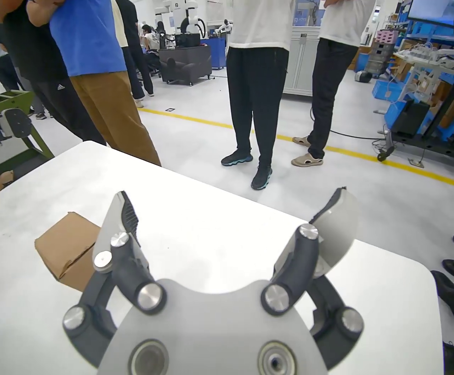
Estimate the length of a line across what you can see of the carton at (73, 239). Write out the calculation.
Physical span ≈ 8.4 cm
Edge pixels: (53, 275), (86, 218)
Span in the image = √((86 − 53)² + (275 − 218)²) = 66 px
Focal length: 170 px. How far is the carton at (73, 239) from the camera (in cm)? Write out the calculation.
Depth = focal length × physical span ÷ span in the image = 170 × 8.4 ÷ 66 = 21.6 cm
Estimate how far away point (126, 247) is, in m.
0.075
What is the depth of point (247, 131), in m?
1.277
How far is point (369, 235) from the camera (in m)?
0.931
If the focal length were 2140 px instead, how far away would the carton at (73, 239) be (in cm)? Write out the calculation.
Depth = focal length × physical span ÷ span in the image = 2140 × 8.4 ÷ 66 = 272.4 cm
